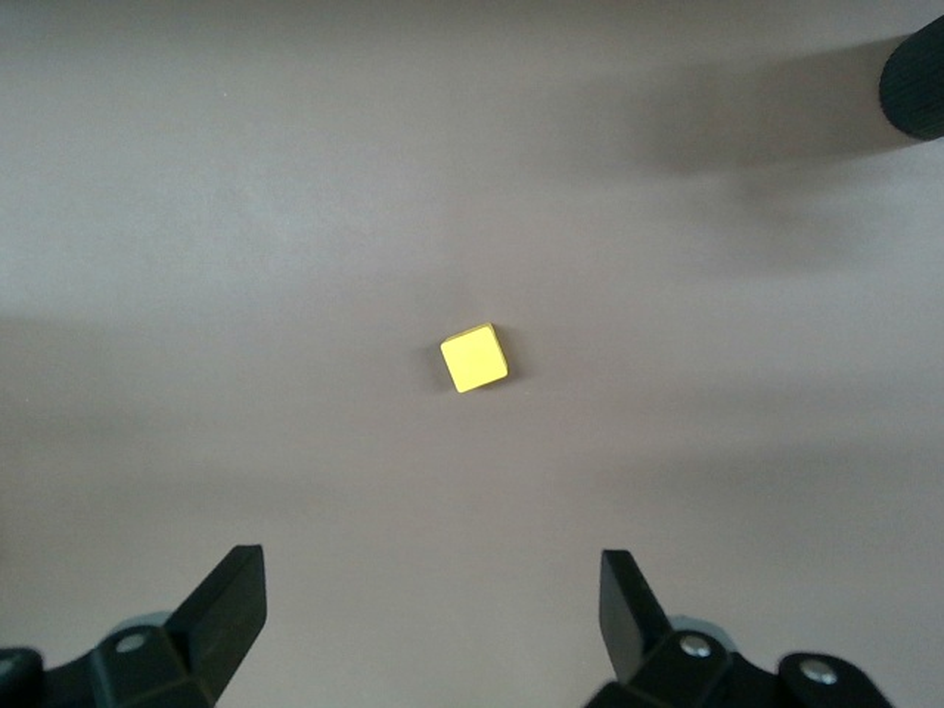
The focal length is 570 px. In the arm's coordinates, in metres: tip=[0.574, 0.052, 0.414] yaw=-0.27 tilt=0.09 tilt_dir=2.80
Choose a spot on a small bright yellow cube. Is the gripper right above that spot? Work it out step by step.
Small bright yellow cube: pixel (474, 354)
Going straight down, the gripper lands at: (495, 376)
Offset right in the image ≈ -0.019 m
Offset up in the image ≈ 0.021 m
Image right, in the arm's axes = (cos(yaw), sin(yaw)) = (cos(-0.27), sin(-0.27)) = (0.964, -0.267)
Image up, in the arm's axes = (-sin(yaw), cos(yaw)) = (0.267, 0.964)
Move = offset right · image right + offset up · image up = -0.019 · (0.964, -0.267) + 0.021 · (0.267, 0.964) = (-0.013, 0.025) m
Goal = tip + move = (0.574, 0.052) + (-0.013, 0.025) = (0.561, 0.077) m
Length of the move = √((-0.013)² + 0.025²) = 0.028 m
Lined up (within 0.02 m)? 0.028 ≥ 0.02, so no
